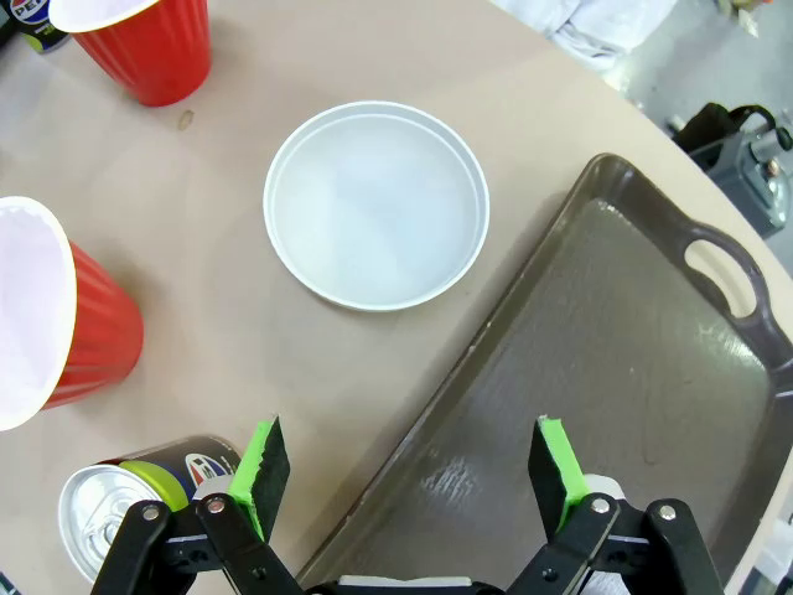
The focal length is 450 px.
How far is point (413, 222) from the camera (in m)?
0.263
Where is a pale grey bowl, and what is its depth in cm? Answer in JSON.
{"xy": [374, 205], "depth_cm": 26.3}
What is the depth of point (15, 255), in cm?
13.4
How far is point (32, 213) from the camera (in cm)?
13.6
